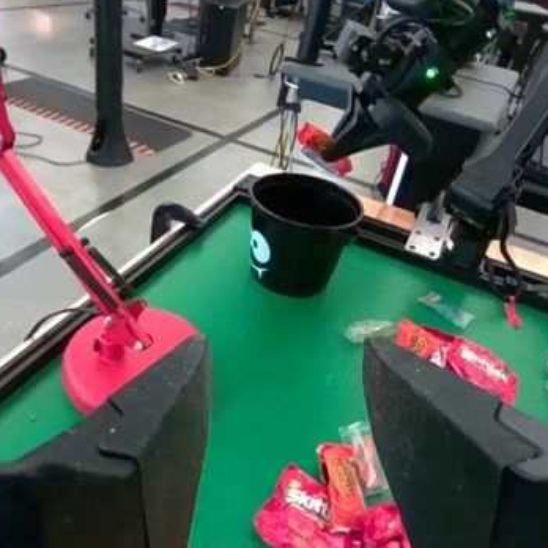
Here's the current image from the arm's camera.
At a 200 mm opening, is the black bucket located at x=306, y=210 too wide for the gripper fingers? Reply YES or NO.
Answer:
NO
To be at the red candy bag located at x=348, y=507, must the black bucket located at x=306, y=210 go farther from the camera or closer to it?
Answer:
closer
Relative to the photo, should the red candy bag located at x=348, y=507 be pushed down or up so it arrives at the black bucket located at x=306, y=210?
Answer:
up
